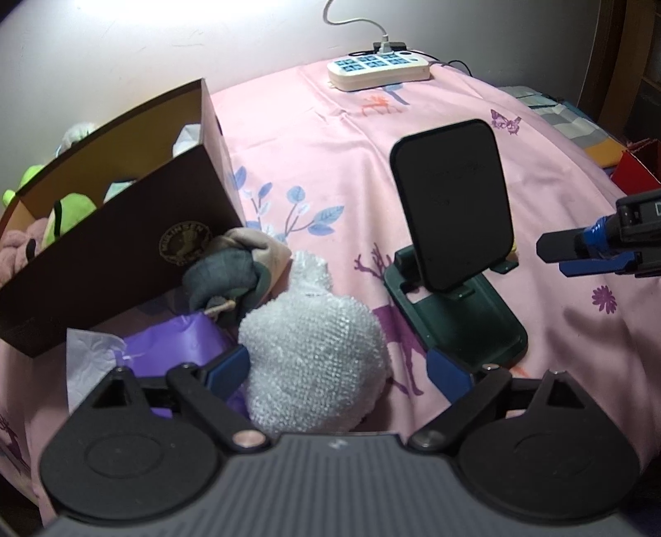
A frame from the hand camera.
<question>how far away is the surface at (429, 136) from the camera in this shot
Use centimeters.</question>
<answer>13.6 centimeters.</answer>
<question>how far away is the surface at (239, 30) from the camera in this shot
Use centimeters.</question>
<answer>43.0 centimeters.</answer>
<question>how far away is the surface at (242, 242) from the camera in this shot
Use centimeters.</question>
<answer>20.9 centimeters.</answer>
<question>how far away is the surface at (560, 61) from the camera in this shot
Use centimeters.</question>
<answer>72.9 centimeters.</answer>
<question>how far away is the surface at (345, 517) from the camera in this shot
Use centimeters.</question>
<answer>4.0 centimeters.</answer>
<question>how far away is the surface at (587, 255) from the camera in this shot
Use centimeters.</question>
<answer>13.2 centimeters.</answer>
